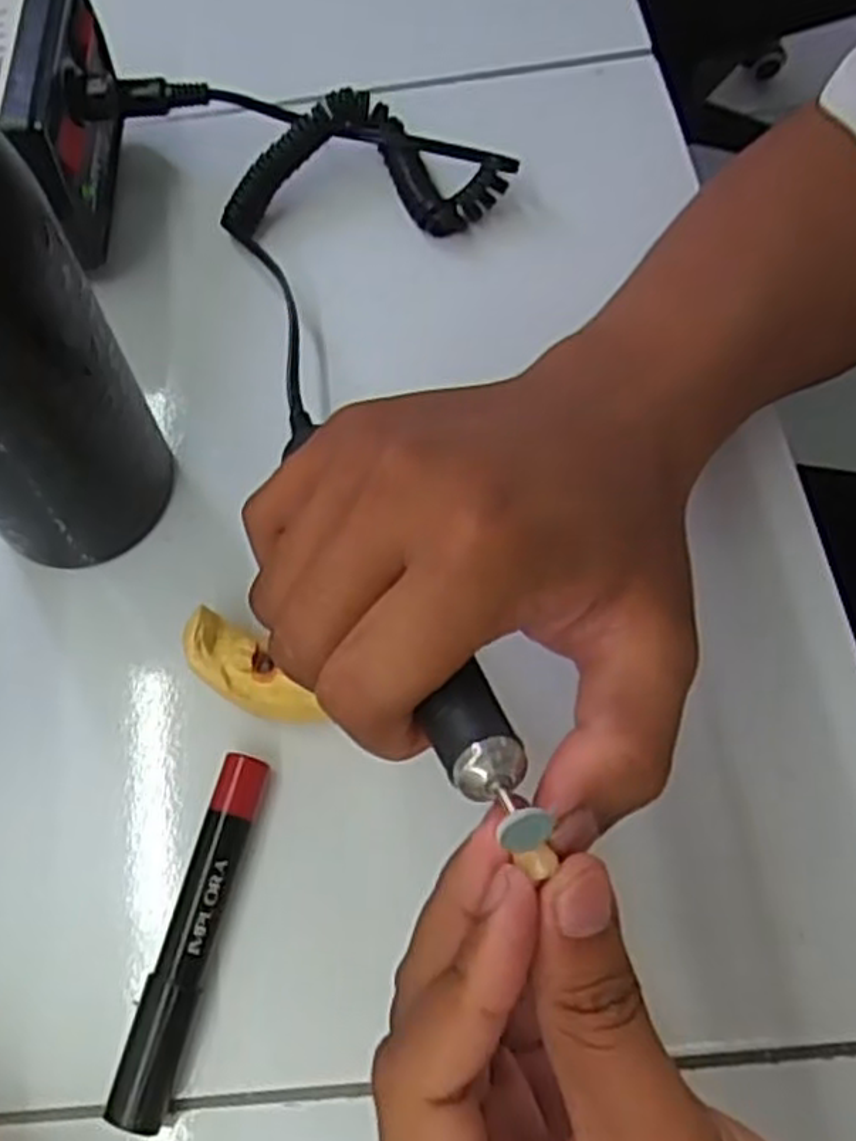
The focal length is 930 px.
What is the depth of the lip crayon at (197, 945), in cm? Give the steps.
Endpoints: (254, 757), (129, 1134)
True span: about 12.3 cm
Span in pixels = sqrt((254 - 129)^2 + (1134 - 757)^2) = 397 px
Distance from the camera = focal length * true span / span in pixels = 930 * 12.3 / 397 = 28.8 cm
